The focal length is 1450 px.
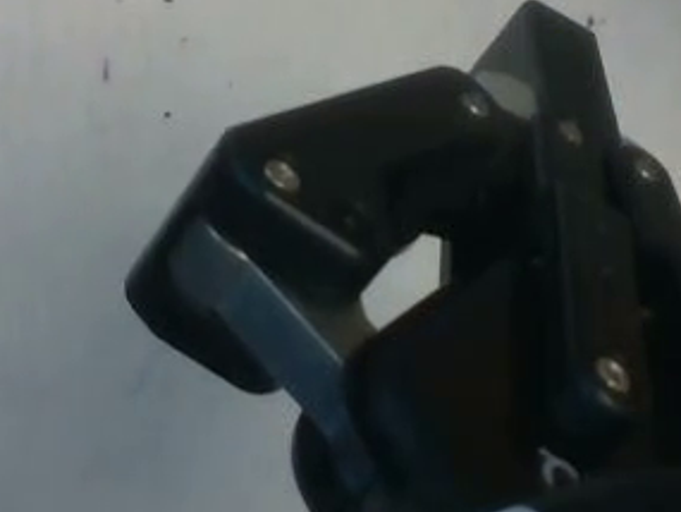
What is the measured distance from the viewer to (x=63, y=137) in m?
0.377

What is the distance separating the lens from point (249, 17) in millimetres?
374

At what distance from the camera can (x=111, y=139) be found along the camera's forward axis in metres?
0.378

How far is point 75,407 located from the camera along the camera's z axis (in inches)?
15.50

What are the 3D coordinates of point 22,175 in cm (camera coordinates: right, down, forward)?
(-8.2, -2.1, 37.8)

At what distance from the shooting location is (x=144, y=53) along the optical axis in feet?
1.226

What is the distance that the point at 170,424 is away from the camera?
39.7 cm

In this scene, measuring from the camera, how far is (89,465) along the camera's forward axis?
0.398m

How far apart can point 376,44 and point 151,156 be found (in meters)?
0.065

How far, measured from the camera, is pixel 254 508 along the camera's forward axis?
0.405 metres

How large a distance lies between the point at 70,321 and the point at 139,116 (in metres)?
0.059

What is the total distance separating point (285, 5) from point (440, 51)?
0.138 ft

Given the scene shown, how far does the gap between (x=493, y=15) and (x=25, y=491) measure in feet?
0.591

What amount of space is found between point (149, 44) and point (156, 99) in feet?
0.046

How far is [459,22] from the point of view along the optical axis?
1.243 feet

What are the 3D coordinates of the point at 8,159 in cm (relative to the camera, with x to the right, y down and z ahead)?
(-8.6, -2.5, 37.7)

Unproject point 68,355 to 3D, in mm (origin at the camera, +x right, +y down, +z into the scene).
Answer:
(-73, 27, 390)
